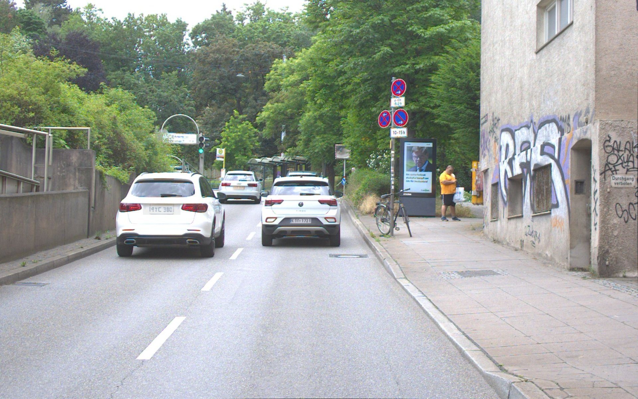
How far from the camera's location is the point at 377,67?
125ft

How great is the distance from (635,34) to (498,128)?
888 centimetres

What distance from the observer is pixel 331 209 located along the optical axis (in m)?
24.4

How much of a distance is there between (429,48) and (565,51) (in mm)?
19464

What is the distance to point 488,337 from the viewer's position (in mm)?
10893

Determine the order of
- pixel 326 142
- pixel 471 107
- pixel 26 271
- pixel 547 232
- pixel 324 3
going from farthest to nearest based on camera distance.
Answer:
1. pixel 326 142
2. pixel 324 3
3. pixel 471 107
4. pixel 547 232
5. pixel 26 271

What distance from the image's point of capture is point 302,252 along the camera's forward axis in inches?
928

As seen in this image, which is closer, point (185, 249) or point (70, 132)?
point (185, 249)

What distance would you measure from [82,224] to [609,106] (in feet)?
37.3

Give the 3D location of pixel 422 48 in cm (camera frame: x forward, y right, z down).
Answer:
(3796, 352, -487)

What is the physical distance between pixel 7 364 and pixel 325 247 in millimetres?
16208

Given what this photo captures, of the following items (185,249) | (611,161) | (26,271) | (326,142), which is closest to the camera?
(611,161)

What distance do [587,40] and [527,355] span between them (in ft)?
28.0

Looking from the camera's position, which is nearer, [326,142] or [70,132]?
[70,132]

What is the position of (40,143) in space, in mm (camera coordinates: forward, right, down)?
(25144, -6107, -1136)

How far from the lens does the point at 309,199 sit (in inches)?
960

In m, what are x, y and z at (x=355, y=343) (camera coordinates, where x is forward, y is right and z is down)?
(10.79, 0.36, 1.39)

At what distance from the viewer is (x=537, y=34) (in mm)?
21014

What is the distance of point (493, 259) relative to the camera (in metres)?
19.7

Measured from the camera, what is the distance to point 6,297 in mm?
14604

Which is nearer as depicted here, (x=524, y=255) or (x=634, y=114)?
(x=634, y=114)

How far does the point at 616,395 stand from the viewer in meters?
7.37

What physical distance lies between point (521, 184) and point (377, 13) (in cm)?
1927
